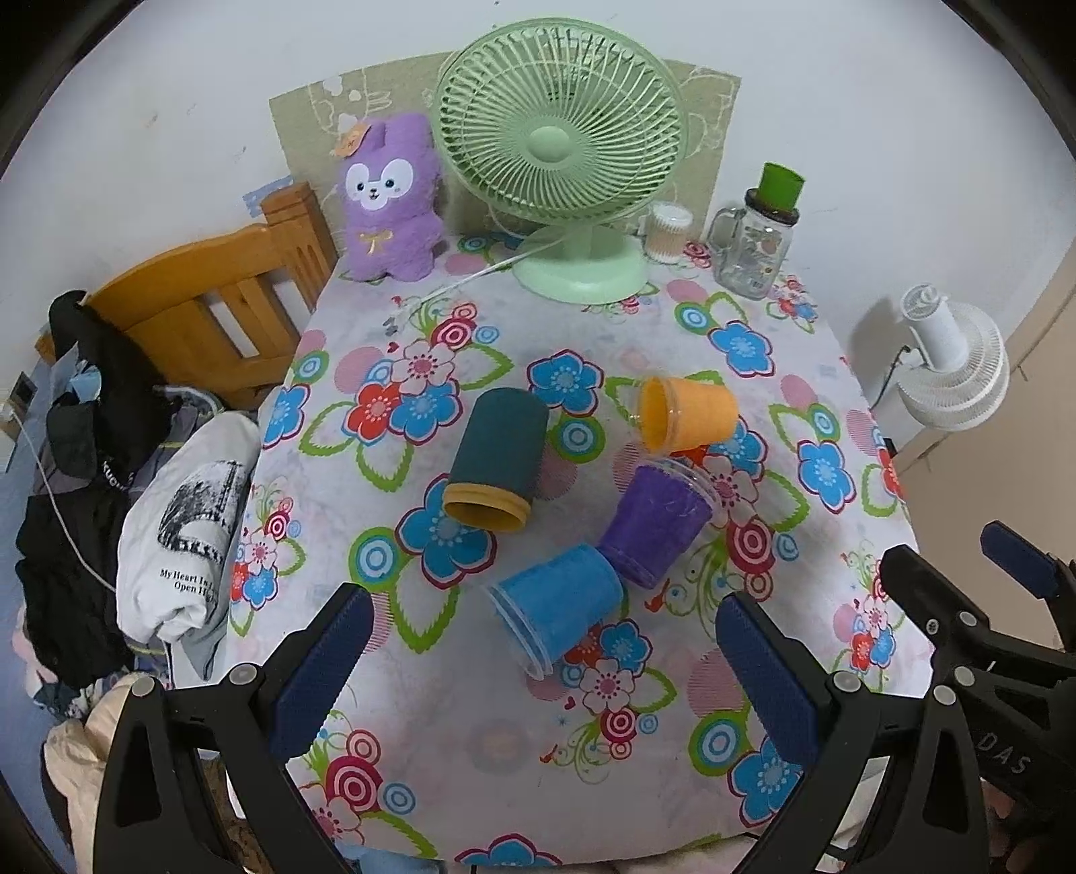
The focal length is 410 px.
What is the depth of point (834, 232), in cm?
48.4
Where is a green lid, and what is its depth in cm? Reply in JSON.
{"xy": [779, 189], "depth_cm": 33.7}
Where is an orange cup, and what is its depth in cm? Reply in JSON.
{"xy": [678, 414], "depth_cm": 31.0}
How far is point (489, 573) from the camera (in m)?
0.317
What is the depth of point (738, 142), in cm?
38.4
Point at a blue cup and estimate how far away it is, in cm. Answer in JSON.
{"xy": [547, 605], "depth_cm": 24.5}
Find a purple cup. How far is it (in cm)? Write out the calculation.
Location: (666, 505)
Opposite edges: (619, 503), (692, 542)
Size in the image = √((692 − 619)² + (542 − 503)²) = 83 px
Physical size ≈ 6.1 cm
Distance from the camera = focal length × physical size ÷ size in the image = 410 × 6.1 ÷ 83 = 30.1 cm
